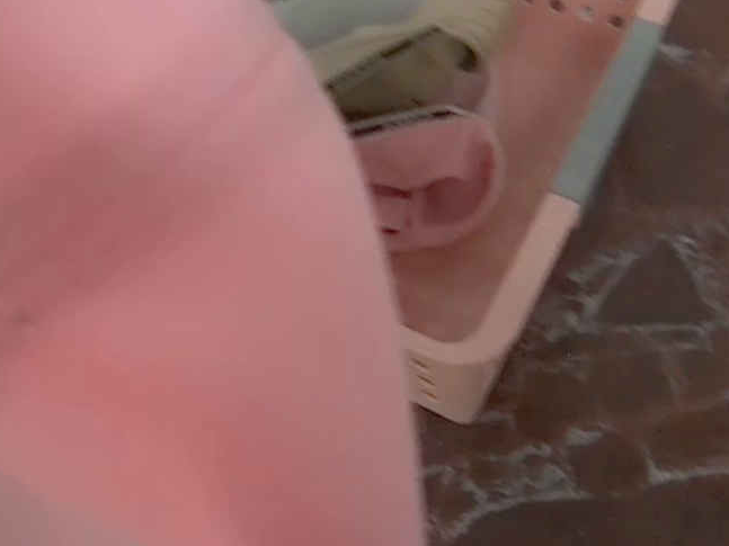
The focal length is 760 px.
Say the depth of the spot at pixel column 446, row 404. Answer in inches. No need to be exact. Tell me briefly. 11 in or so.
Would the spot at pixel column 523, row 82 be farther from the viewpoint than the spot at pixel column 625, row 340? Yes.
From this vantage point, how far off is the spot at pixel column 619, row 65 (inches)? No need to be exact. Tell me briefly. The camera is 11 in from the spot at pixel column 619, row 65.
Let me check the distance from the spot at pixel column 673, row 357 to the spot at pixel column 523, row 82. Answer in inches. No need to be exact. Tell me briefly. It comes to 6 in.
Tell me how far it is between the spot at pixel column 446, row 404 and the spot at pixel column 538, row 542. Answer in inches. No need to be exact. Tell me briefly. About 2 in.
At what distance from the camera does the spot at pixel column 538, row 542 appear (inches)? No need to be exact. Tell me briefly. I'd say 11 in.
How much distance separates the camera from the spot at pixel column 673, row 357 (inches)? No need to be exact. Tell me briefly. 12 in.
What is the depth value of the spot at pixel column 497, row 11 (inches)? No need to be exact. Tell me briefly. 12 in or so.
